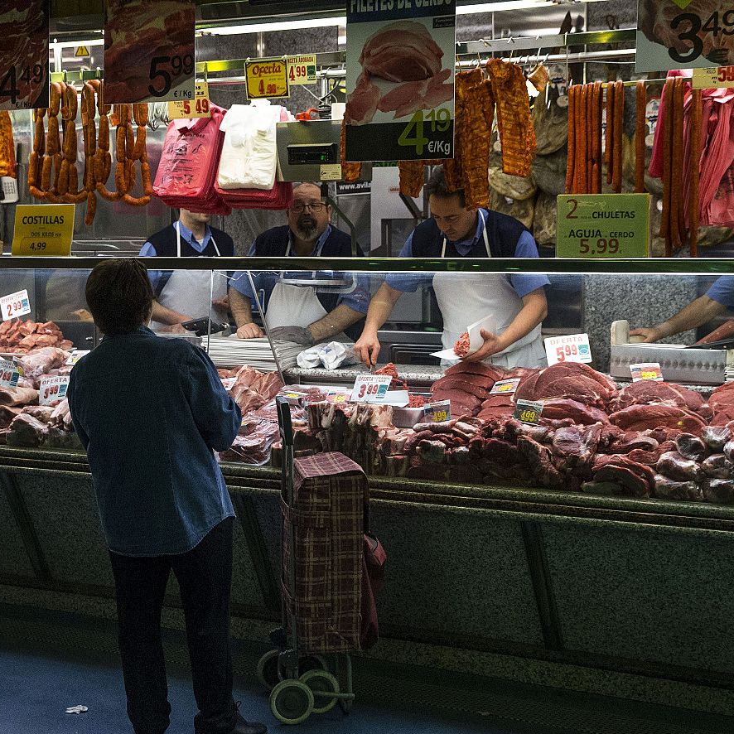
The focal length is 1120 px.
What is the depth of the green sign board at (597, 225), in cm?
401.2
